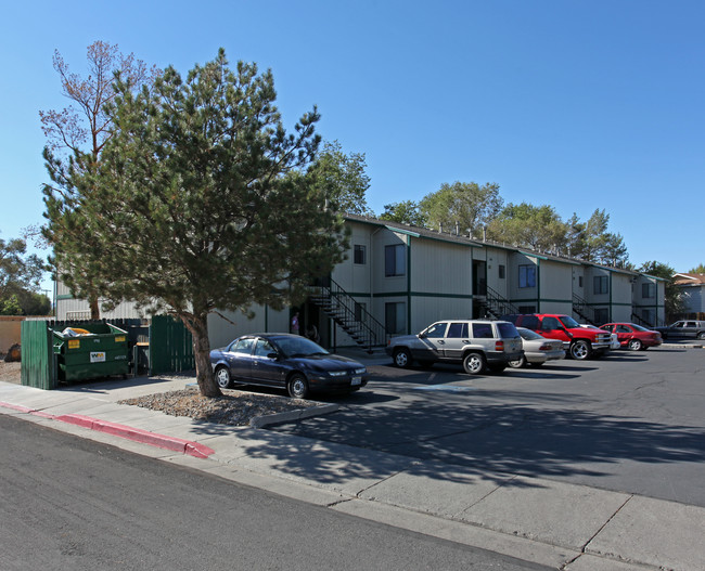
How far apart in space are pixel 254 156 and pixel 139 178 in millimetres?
2014

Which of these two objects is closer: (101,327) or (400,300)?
(101,327)

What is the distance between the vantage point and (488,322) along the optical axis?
17.4 metres

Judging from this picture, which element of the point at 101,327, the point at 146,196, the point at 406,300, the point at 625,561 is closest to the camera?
the point at 625,561

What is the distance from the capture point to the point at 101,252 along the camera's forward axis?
31.7 ft

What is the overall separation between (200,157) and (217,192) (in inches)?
32.6

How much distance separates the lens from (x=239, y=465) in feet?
24.9

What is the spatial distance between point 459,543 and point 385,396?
318 inches

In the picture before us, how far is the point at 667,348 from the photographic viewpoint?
104 ft

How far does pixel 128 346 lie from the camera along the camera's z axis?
54.3ft

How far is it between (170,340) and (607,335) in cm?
1738

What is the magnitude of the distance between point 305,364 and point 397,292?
14060 mm

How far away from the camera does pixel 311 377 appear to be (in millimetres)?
12008

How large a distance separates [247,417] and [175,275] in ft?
9.70

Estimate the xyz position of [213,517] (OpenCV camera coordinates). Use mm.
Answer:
(-1385, 2307, 5477)

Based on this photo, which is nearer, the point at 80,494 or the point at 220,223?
the point at 80,494

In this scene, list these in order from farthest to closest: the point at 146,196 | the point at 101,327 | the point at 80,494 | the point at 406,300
the point at 406,300 → the point at 101,327 → the point at 146,196 → the point at 80,494

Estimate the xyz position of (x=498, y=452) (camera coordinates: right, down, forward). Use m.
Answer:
(2.07, 2.37, 7.82)

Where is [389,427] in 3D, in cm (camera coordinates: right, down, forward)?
(65, 247, 956)

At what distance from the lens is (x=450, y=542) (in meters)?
4.96

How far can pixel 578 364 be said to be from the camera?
21.0m

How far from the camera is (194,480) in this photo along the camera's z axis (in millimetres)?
6852

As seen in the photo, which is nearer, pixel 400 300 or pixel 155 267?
pixel 155 267
